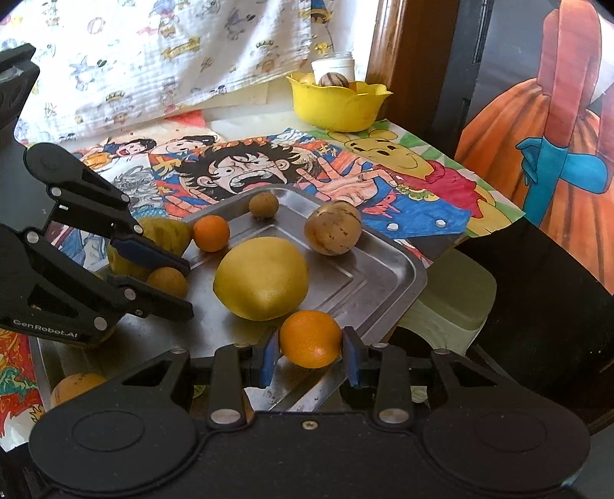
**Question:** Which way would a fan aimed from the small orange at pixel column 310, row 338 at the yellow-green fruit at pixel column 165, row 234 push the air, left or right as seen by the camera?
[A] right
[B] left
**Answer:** [B]

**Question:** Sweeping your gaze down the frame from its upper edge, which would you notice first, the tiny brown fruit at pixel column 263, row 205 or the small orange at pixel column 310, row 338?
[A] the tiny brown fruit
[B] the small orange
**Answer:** [A]

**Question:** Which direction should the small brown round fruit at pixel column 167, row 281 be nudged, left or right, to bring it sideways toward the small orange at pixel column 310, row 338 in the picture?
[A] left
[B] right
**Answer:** [B]

